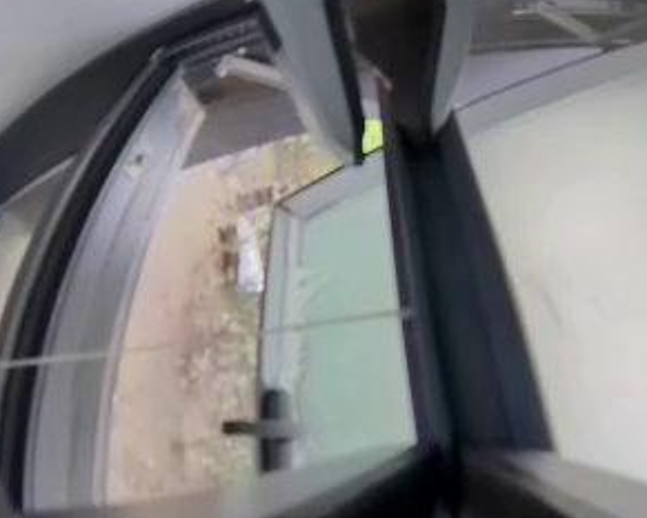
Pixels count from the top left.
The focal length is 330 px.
### From this vantage point, how far off is the bar at <445, 303>? Use a full sentence.
Looking through the camera, the bar at <445, 303> is about 0.119m away.

### How much further away from here is the spot at <225, 372> than the spot at <599, 143>? Use a full sentence.
The additional distance from the camera to the spot at <225, 372>, beyond the spot at <599, 143>, is 1.316m.

### Depth of the spot at <203, 272> from the viewer? Use a full sentence.
The distance from the camera to the spot at <203, 272> is 1.894m.

### Depth of the spot at <545, 143> from the viewer? Use a full sentence.
The picture puts the spot at <545, 143> at a depth of 0.379m.

### Is the spot at <303, 381> more than 0.4m from where the picture was taken?
yes

### Is the spot at <561, 23> or the spot at <354, 147> the nearer one? Use a full sentence.
Checking the spot at <561, 23> against the spot at <354, 147>, the one with less depth is the spot at <354, 147>.

